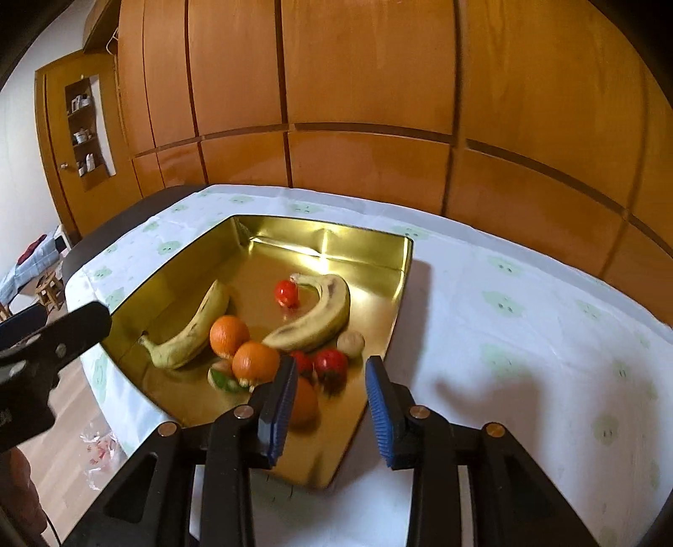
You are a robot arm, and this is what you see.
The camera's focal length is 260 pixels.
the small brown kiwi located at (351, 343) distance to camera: 22 cm
